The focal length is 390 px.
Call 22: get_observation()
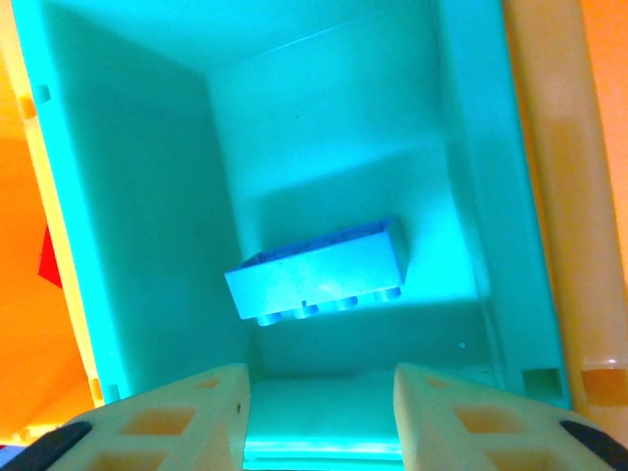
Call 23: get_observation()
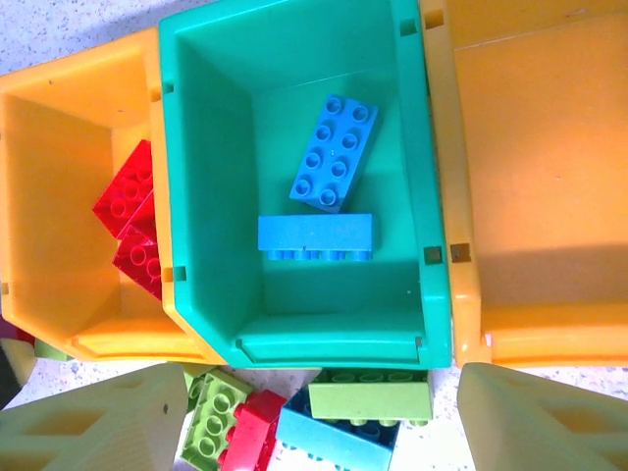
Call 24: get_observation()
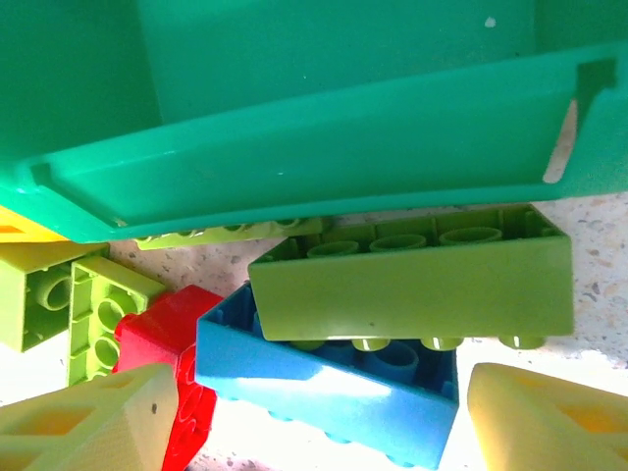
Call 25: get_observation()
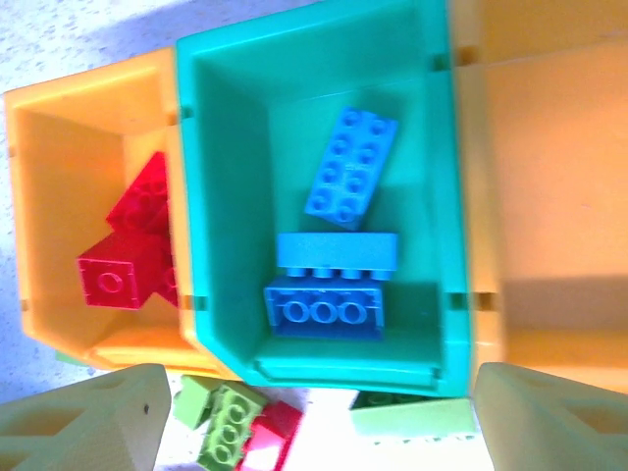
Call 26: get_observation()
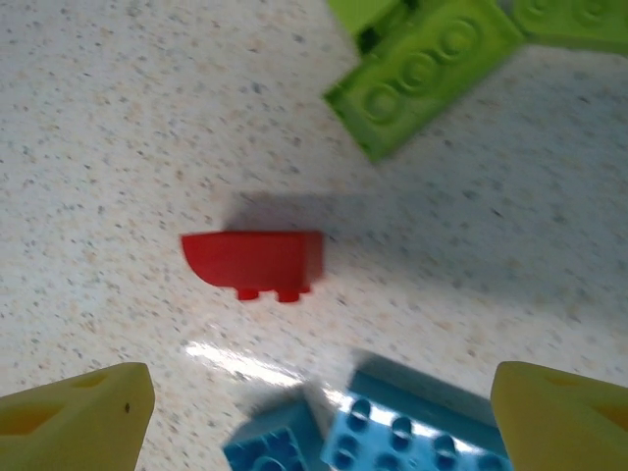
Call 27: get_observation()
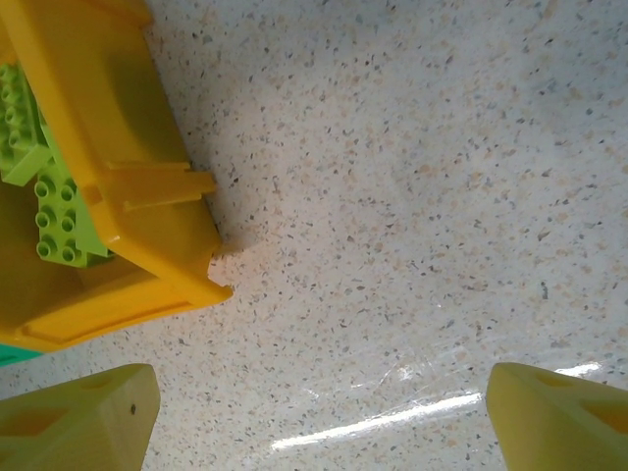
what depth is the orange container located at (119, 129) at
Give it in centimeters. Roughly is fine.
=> I'd estimate 15 cm.
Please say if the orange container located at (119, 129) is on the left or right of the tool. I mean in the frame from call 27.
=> From what I can see, left.
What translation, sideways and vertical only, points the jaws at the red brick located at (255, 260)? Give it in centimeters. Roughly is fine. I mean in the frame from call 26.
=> 2 cm to the left and 1 cm up, roughly.
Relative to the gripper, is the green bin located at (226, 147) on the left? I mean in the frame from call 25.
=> yes
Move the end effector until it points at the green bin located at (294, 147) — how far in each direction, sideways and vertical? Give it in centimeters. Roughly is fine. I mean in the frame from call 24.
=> The offset is 0 cm to the left and 6 cm up.
